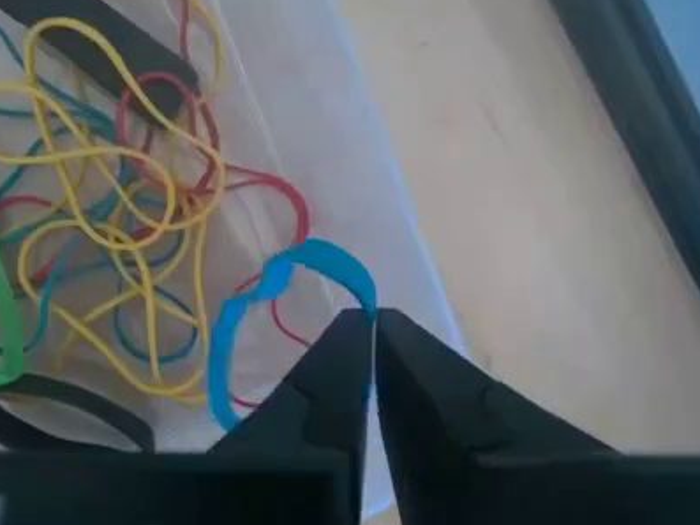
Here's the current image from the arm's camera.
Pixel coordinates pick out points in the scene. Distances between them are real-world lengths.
line length point 651,372 to point 175,80 - 23 cm
point 499,201 distance to camera - 23 cm
depth reading for point 533,333 - 24 cm
camera-to-point 429,184 distance - 22 cm
point 651,372 distance from lens - 26 cm
